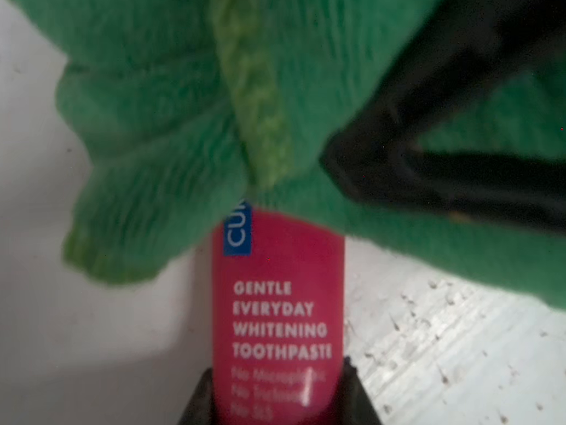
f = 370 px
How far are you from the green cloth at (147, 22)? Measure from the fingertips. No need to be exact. The gap is 0.08 m.
